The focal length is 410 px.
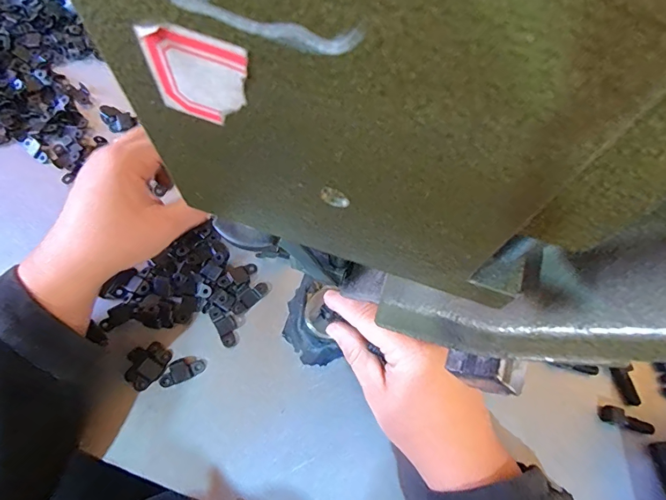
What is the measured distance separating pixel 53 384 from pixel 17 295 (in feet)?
0.25

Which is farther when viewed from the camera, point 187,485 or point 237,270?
point 237,270

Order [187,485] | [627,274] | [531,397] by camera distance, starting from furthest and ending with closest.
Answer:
[531,397] > [187,485] > [627,274]

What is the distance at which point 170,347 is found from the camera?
330 millimetres

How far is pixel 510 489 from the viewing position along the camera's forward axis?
0.23 metres

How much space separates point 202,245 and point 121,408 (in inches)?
5.50

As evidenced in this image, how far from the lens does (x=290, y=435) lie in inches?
12.16

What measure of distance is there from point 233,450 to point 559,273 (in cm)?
27.1

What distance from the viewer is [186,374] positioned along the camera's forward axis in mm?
322

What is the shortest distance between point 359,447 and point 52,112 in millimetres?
419

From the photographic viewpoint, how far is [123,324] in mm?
332

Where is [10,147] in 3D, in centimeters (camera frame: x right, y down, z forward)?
(-31.0, -9.8, 39.8)

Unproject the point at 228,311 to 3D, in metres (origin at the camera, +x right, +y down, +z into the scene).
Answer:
(-0.086, 0.050, 0.339)

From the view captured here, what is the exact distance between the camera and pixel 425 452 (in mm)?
240

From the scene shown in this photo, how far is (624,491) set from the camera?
0.30 metres

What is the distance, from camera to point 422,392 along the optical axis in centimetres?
23.4

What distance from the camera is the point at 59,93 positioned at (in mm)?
416

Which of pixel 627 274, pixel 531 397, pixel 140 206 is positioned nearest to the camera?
pixel 627 274

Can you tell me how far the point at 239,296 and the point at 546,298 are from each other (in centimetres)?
26.5

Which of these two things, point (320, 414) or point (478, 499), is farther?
point (320, 414)

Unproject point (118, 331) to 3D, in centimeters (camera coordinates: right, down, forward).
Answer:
(-17.1, 6.5, 32.9)

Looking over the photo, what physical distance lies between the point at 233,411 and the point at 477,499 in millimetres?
179
